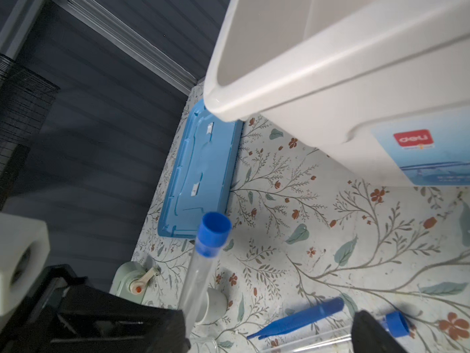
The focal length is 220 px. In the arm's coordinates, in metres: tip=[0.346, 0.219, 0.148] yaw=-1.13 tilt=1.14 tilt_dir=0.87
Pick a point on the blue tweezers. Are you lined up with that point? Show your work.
Blue tweezers: at (301, 317)
Where the gripper would land if lowered vertically: (376, 323)
Error right in the picture ~ -0.066 m
Error up in the picture ~ 0.006 m
Picture right, in the arm's axes = (cos(yaw), sin(yaw)) = (cos(-1.13), sin(-1.13)) = (0.427, -0.904)
Picture up, in the arm's axes = (-sin(yaw), cos(yaw)) = (0.904, 0.427)
Move = error right * picture right + error up * picture up = -0.066 * (0.427, -0.904) + 0.006 * (0.904, 0.427) = (-0.023, 0.062) m
New position = tip + move = (0.346, 0.219) + (-0.023, 0.062) = (0.323, 0.281) m
Length of the move = sqrt((-0.023)**2 + 0.062**2) = 0.066 m
Lined up (within 0.02 m)? 0.066 >= 0.02, so no
